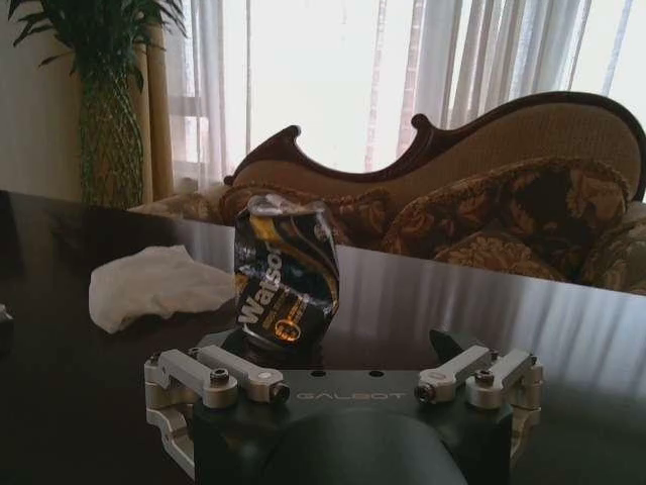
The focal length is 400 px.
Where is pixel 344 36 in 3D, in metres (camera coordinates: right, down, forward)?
(0.146, -1.109, 2.107)

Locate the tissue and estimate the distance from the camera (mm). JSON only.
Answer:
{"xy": [156, 283], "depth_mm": 304}

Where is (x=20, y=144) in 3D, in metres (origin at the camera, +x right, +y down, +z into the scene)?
(-1.760, -0.586, 2.323)

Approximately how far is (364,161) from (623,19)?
1.308 metres

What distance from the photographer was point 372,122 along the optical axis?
7.164 feet

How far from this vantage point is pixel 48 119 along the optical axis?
2.442 meters

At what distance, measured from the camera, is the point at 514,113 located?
143.1 centimetres

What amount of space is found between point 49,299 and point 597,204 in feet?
4.479

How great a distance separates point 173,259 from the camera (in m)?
0.332

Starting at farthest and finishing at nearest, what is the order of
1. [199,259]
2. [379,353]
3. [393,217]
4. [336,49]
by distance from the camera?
[336,49] > [393,217] > [199,259] > [379,353]

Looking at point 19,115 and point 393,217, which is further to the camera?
point 19,115

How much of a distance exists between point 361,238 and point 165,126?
1.730 meters

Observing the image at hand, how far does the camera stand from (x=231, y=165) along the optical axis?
253.0cm

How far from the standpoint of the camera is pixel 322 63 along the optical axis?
218.2 cm

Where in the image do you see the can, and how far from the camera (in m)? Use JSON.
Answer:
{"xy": [285, 287], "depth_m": 0.258}

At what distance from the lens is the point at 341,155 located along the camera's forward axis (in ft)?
7.511

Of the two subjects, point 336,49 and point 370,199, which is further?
point 336,49

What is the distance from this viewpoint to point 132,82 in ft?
7.296

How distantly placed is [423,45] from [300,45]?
2.202 ft
